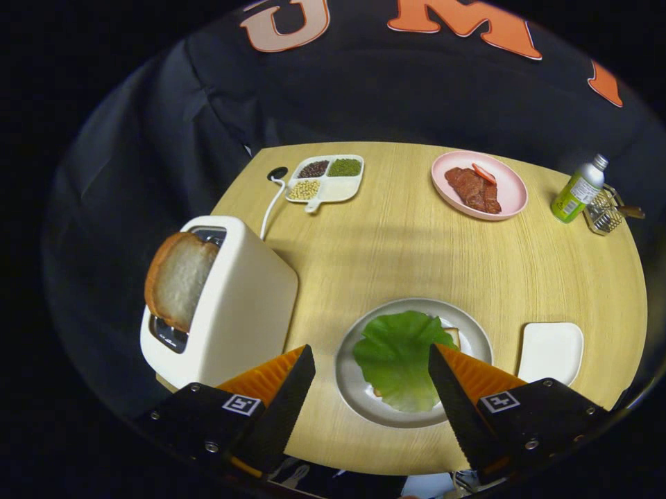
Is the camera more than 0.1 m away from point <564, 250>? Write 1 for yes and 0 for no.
1
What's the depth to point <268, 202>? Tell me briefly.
From where the picture was taken, point <268, 202> is about 0.494 m away.
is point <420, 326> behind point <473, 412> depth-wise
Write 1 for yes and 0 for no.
1
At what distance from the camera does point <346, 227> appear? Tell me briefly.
Point <346, 227> is at a depth of 0.401 m.
